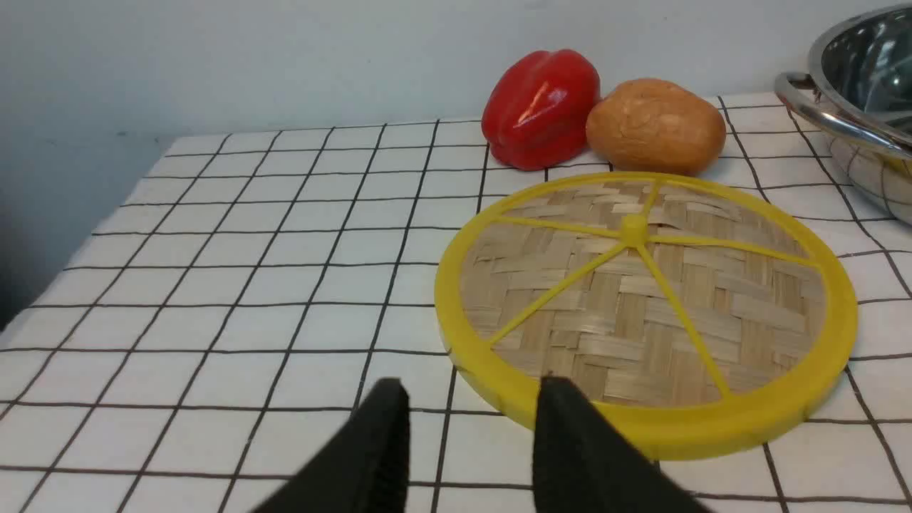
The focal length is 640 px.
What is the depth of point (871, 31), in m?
0.45
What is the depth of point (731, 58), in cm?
53.1
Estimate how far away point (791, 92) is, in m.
0.37
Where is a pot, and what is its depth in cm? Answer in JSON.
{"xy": [859, 55], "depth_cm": 45.4}
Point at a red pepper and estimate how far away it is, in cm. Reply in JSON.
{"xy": [543, 100], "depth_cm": 45.1}
